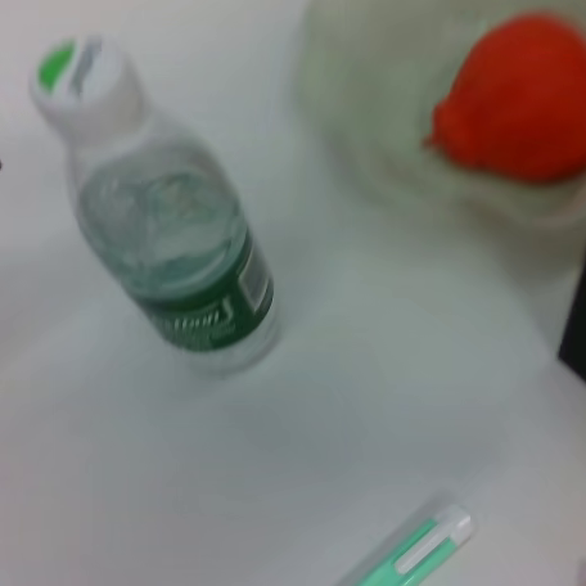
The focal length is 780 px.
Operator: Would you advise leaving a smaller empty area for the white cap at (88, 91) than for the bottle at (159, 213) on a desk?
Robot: yes
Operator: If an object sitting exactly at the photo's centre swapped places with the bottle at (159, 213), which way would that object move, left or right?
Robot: left
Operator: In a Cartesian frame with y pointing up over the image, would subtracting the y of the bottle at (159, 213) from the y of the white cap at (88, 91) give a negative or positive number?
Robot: positive
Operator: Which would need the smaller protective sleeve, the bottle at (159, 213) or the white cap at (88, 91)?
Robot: the white cap
